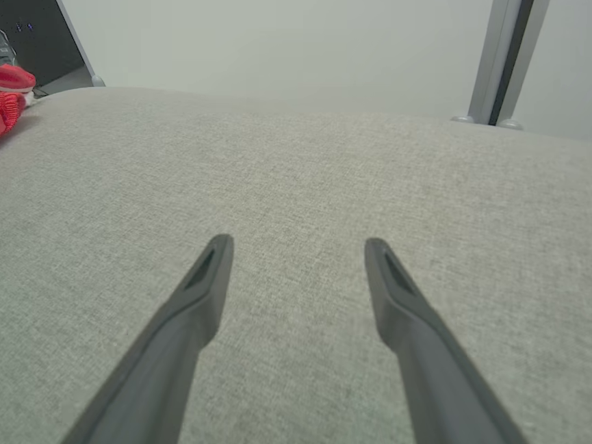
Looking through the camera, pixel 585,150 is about 9.4 inches away.
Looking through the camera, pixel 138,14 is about 29.9 inches away.
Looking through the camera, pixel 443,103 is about 21.4 inches away.
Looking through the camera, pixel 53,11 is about 71.3 inches away.
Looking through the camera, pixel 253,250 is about 7.0 inches away.
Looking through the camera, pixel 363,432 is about 4.3 inches away.
